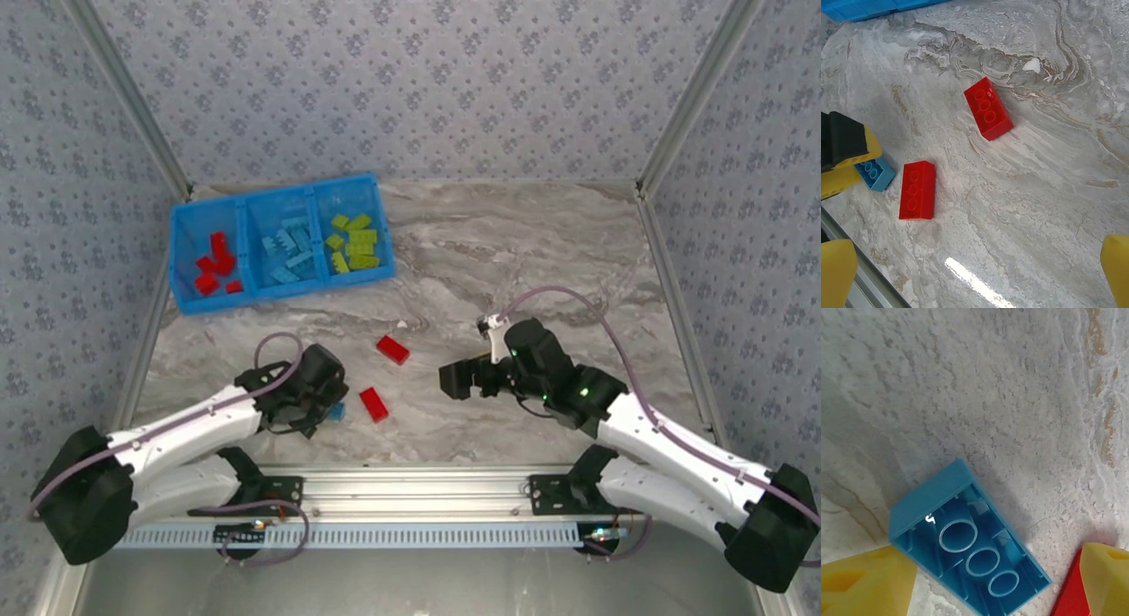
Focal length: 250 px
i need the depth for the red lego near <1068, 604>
14 centimetres

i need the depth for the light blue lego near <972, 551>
9 centimetres

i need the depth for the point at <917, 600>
12 centimetres

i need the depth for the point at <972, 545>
9 centimetres

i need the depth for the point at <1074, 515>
13 centimetres

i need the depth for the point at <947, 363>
9 centimetres

